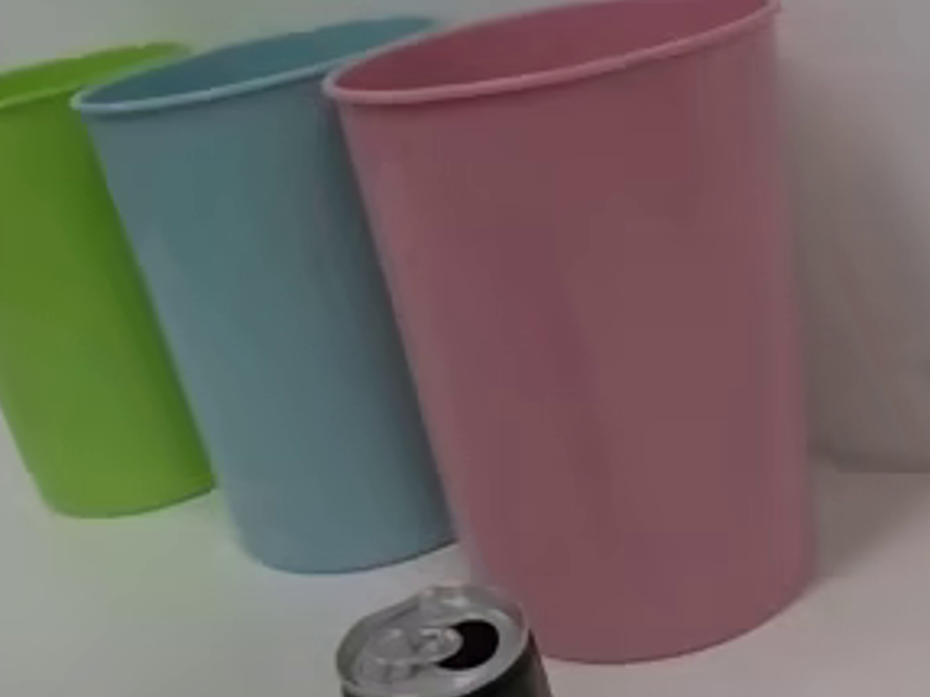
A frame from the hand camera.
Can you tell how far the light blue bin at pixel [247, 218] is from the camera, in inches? Approx. 20.0 in.
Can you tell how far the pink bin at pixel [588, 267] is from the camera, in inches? Approx. 16.3 in.
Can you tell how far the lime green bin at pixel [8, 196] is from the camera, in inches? Approx. 23.8 in.
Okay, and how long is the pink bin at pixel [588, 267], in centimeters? Approx. 26.4 cm.
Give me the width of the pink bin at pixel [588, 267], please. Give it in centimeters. Approx. 13.8 cm.
